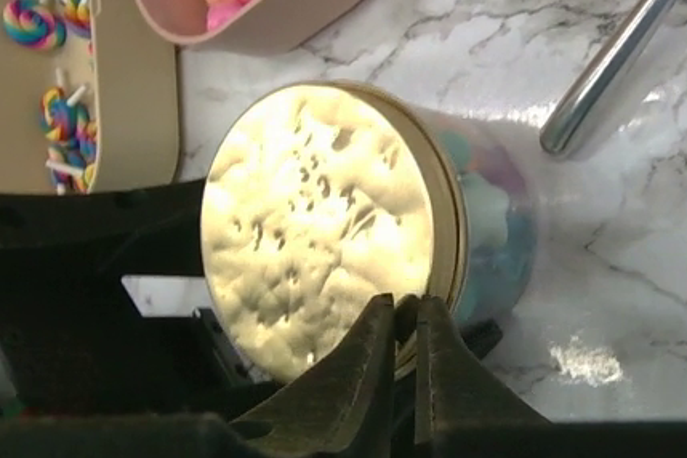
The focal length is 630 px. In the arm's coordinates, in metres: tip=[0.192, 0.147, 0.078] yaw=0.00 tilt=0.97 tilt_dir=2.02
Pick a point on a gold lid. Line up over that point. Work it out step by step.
Gold lid: pixel (335, 210)
Where the gripper would land: (497, 291)
Offset right in the image: about -0.023 m
Offset up in the image: about 0.024 m
Image right, in the arm's axes = (cos(yaw), sin(yaw)) = (cos(0.00), sin(0.00)) = (1.000, 0.000)
Image up, in the arm's axes = (-sin(yaw), cos(yaw)) = (0.000, 1.000)
Move = offset right * image right + offset up * image up = -0.023 * (1.000, 0.000) + 0.024 * (0.000, 1.000) = (-0.023, 0.024) m
Target = tip + move = (0.192, 0.147) + (-0.023, 0.024) = (0.169, 0.171) m
Length of the move = sqrt((-0.023)^2 + 0.024^2) = 0.033 m
Lined up before moving (within 0.02 m)? 0.033 >= 0.02, so no
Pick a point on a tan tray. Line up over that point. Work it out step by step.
Tan tray: pixel (132, 79)
Where the gripper would land: (497, 291)
Offset right in the image: about -0.160 m
Offset up in the image: about 0.080 m
Image right, in the arm's axes = (cos(yaw), sin(yaw)) = (cos(0.00), sin(0.00)) = (1.000, 0.000)
Image up, in the arm's axes = (-sin(yaw), cos(yaw)) = (0.000, 1.000)
Move = offset right * image right + offset up * image up = -0.160 * (1.000, 0.000) + 0.080 * (0.000, 1.000) = (-0.160, 0.080) m
Target = tip + move = (0.192, 0.147) + (-0.160, 0.080) = (0.032, 0.227) m
Length of the move = sqrt((-0.160)^2 + 0.080^2) = 0.179 m
Lined up before moving (within 0.02 m)? 0.179 >= 0.02, so no
